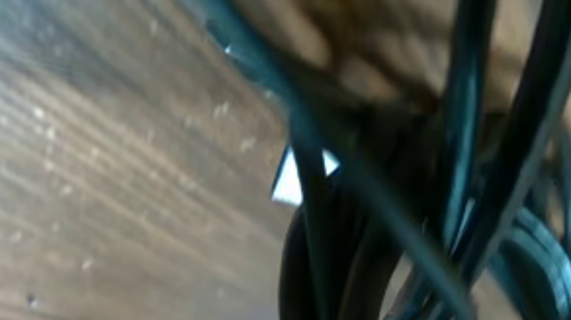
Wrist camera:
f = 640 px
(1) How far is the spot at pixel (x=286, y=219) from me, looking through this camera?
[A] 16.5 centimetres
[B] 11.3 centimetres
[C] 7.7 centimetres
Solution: A
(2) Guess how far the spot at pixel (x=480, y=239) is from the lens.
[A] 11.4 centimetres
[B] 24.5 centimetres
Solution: A
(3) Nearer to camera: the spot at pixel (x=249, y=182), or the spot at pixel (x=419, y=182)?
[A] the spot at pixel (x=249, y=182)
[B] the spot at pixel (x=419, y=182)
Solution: B
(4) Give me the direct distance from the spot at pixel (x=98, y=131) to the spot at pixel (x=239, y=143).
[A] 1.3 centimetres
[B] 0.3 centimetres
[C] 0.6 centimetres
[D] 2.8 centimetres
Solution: D
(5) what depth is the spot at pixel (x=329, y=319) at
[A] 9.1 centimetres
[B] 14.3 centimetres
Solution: A
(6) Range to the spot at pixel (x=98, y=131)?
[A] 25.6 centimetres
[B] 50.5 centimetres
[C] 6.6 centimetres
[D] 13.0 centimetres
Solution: D
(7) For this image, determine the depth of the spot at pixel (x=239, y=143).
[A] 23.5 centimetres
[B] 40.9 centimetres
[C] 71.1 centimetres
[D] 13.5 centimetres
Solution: D
